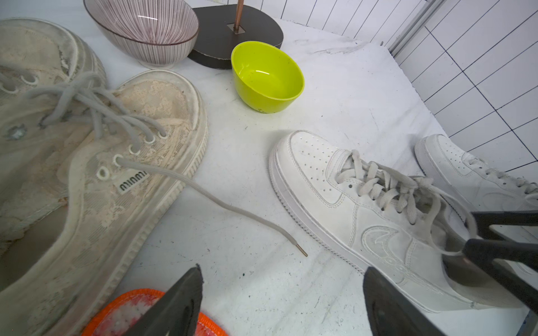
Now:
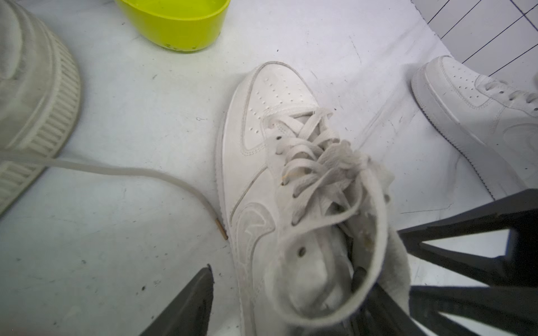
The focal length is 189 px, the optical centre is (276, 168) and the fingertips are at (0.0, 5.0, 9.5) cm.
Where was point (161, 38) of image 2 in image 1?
[256, 105]
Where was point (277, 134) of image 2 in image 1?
[347, 183]
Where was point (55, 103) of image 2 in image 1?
[203, 143]
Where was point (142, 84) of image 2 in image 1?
[239, 132]
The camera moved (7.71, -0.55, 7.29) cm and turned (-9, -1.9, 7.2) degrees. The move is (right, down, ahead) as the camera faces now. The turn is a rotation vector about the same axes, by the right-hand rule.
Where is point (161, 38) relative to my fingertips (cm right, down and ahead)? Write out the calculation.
Same point in image 1: (256, 105)
Lens distortion: small
Without the rotation = (256, 105) rotated by (9, 1.9, -7.2) degrees = (251, 73)
Shift in x = 251 - 161 = 90 px
Pixels from centre = 251 - 276 = -25 px
Depth = (focal length * move right - pixels from centre * move ahead) / shift = (189 * 7.71 - (-25) * 7.29) / 90 = (1457.19 - (-182.25)) / 90 = 1639.44 / 90 = 18.2 cm
Right of the camera: about -11.2 cm
Down from the camera: about -11.8 cm
From the fingertips = (right, down, depth) - fingertips = (-11.2, -11.8, 18.2) - (0.0, 5.0, 9.5) = (-11.2, -16.8, 8.7) cm
If I closed now, would that point be between the fingertips? no
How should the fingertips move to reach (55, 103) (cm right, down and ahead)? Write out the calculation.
Same point in image 1: (203, 143)
Lens distortion: small
Without the rotation = (203, 143) rotated by (9, 1.9, -7.2) degrees = (204, 122)
Shift in x = 204 - 55 = 149 px
Pixels from centre = 204 - 276 = -72 px
Depth = (focal length * move right - pixels from centre * move ahead) / shift = (189 * 7.71 - (-72) * 7.29) / 149 = (1457.19 - (-524.88)) / 149 = 1982.07 / 149 = 13.3 cm
Right of the camera: about -15.7 cm
Down from the camera: about -4.3 cm
From the fingertips = (right, down, depth) - fingertips = (-15.7, -4.3, 13.3) - (0.0, 5.0, 9.5) = (-15.7, -9.3, 3.8) cm
If I closed now, would that point be between the fingertips? no
